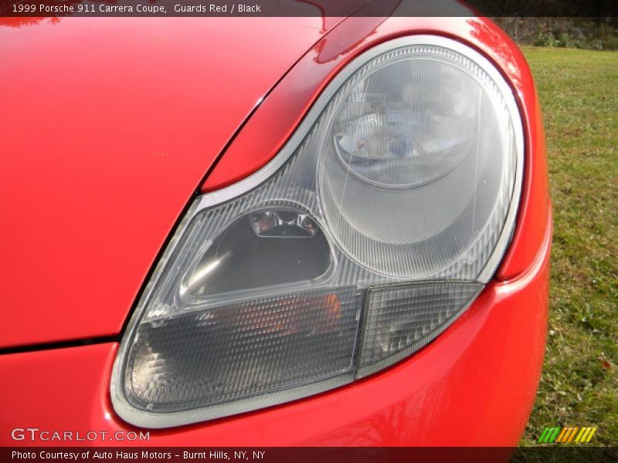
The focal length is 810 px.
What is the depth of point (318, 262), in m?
0.830
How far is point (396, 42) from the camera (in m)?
0.865
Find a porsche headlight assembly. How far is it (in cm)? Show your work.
Location: (334, 242)
Endpoints: (130, 421), (507, 88)
Apparent span = sqrt((507 - 130)^2 + (421 - 88)^2) = 503 px
Physical span ≈ 52.0 cm
Depth = focal length * physical span / apparent span = 810 * 52.0 / 503 = 83.7 cm
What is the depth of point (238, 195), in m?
0.828
